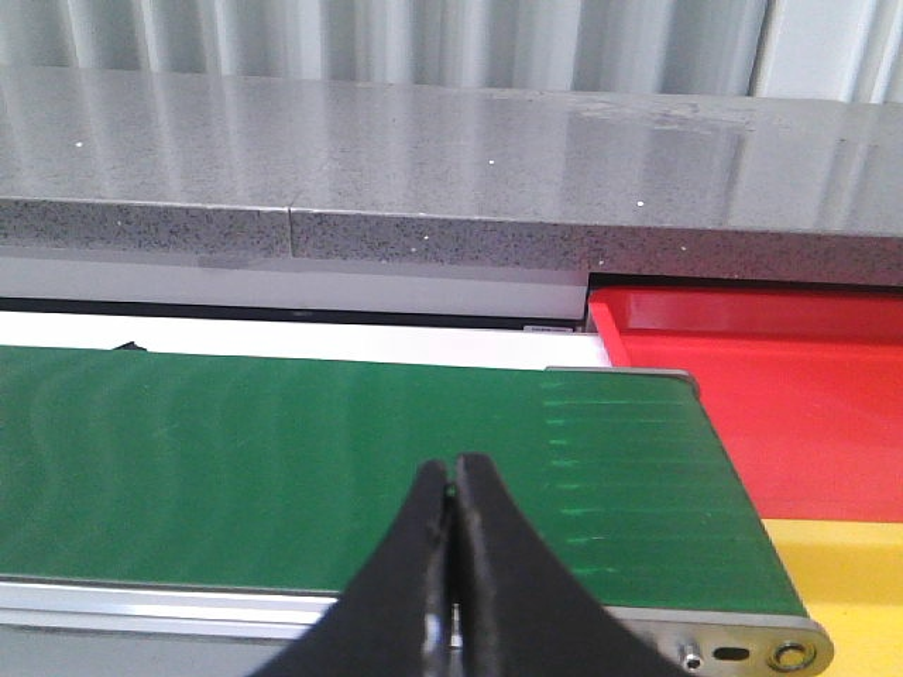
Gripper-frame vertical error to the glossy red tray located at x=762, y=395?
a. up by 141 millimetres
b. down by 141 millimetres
b. down by 141 millimetres
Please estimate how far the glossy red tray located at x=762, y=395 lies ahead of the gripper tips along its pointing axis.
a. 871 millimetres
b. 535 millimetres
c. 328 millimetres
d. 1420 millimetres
c. 328 millimetres
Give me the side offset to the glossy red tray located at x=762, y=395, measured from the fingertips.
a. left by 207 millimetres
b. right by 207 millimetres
b. right by 207 millimetres
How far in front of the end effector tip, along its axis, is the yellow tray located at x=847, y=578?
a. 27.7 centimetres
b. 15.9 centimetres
b. 15.9 centimetres
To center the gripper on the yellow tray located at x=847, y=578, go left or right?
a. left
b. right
b. right
